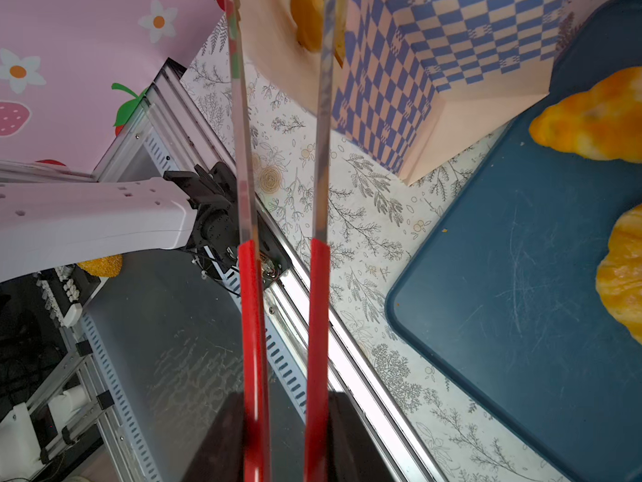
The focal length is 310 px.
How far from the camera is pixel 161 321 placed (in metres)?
0.546

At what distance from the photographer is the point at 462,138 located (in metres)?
0.365

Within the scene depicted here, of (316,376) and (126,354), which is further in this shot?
(126,354)

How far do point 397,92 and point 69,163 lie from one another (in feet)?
2.129

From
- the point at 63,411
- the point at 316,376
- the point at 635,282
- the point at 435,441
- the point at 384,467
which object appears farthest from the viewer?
the point at 63,411

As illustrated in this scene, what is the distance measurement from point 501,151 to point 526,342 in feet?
0.633

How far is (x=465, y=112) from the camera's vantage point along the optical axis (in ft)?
1.136

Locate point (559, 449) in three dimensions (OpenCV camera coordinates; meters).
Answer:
(0.241, 0.200, 0.352)

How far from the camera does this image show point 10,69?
0.381 meters

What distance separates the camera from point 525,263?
359mm

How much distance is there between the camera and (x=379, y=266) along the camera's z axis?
417 millimetres

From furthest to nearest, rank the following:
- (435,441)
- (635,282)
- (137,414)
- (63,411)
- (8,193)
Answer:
(63,411)
(137,414)
(435,441)
(635,282)
(8,193)

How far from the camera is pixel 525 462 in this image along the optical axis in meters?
0.366

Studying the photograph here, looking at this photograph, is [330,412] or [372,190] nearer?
[330,412]

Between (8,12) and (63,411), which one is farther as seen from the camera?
(63,411)

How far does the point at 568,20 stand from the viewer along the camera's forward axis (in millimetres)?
351

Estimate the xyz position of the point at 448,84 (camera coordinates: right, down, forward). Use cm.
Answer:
(11.2, -13.1, 29.5)

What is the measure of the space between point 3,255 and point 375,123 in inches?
10.72

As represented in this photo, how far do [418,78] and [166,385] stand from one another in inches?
23.34

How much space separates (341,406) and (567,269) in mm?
356

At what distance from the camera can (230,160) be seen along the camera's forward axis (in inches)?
19.37

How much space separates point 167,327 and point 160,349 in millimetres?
45

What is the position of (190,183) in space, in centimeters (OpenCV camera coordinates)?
(-15.8, -6.4, 35.3)
